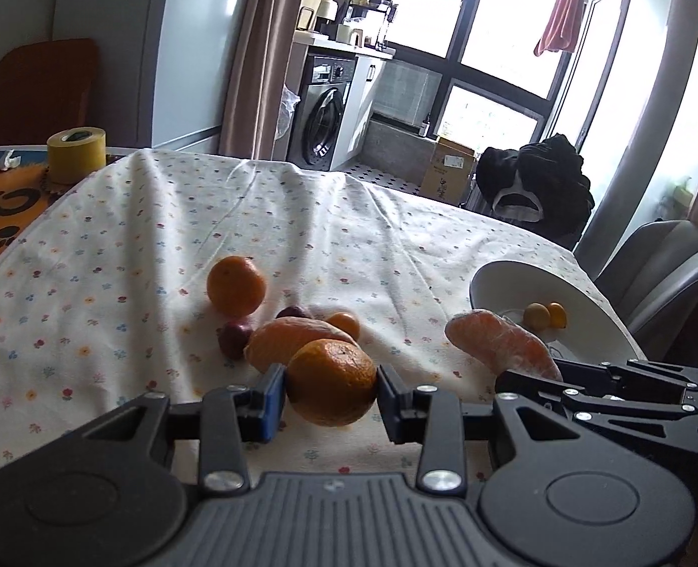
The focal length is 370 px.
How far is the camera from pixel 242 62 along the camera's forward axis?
96.9 cm

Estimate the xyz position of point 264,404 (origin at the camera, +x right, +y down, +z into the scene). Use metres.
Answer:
(-0.024, 0.035, 0.101)

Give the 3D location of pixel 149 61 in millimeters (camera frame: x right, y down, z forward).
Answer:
(-473, -539, 682)

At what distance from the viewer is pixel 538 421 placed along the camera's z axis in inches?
3.19

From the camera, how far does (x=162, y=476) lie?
0.055 m

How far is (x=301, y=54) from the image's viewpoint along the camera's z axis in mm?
1331

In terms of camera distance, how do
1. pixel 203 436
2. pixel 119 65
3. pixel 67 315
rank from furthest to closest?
pixel 119 65 → pixel 67 315 → pixel 203 436

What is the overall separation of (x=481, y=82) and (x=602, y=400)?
279.3 cm

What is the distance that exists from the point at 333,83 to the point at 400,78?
110.8cm

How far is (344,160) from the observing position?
2.449 metres

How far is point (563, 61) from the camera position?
1963 mm

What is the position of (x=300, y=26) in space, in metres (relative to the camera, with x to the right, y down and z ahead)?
(-0.204, -1.156, 1.369)

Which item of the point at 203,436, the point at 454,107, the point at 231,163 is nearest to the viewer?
the point at 203,436

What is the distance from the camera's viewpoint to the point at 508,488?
55mm

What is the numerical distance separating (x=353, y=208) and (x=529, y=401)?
0.380 m

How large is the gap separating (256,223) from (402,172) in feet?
8.359

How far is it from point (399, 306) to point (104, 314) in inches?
9.21

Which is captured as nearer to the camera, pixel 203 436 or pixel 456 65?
pixel 203 436

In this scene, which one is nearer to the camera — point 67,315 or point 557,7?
point 67,315

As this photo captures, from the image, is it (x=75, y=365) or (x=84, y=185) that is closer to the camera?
(x=75, y=365)

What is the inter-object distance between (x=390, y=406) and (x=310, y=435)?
111 mm

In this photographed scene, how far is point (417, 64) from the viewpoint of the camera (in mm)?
2398

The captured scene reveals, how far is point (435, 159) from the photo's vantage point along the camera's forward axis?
235.4 centimetres
